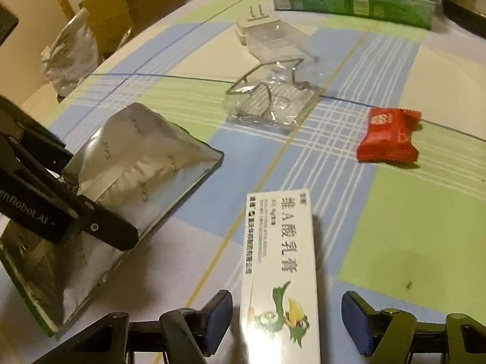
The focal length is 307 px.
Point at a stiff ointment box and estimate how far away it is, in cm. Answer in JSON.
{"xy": [282, 281], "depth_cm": 15.1}
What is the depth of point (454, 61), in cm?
30.8
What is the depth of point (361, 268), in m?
0.180
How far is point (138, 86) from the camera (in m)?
0.343
